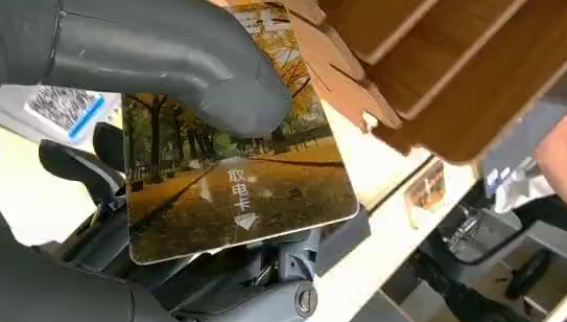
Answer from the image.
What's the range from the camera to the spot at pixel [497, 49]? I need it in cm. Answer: 20.8 centimeters.
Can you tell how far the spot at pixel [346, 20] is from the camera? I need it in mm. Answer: 172 millimeters.
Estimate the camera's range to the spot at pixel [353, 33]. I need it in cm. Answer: 16.8 centimeters.
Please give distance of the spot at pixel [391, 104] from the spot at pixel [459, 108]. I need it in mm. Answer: 44 millimeters.
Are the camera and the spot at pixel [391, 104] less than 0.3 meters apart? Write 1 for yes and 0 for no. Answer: 1
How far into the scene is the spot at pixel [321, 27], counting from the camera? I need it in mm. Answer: 162 millimeters.
